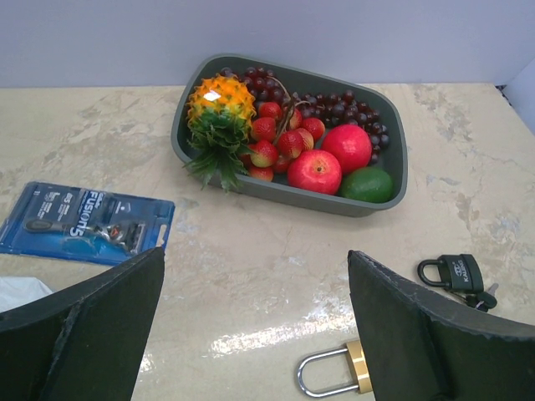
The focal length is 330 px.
<question>Is it more than 190 mm in a straight line from the gripper's fingertips to the brass padlock at (354, 348)? (Y/N)</question>
<answer>Y.</answer>
<question>If the robot picked up the brass padlock at (354, 348), which horizontal direction would it need to carry it to reach the black padlock at (460, 271)?</question>
<answer>Right.</answer>
<question>Moving the brass padlock at (354, 348) toward the black padlock at (460, 271): up or down, as seen in the picture?</question>
<answer>Up.</answer>
<question>do the fingertips overshoot the black padlock at (460, 271) when the gripper goes 60 mm forward? (Y/N)</question>
<answer>N.</answer>
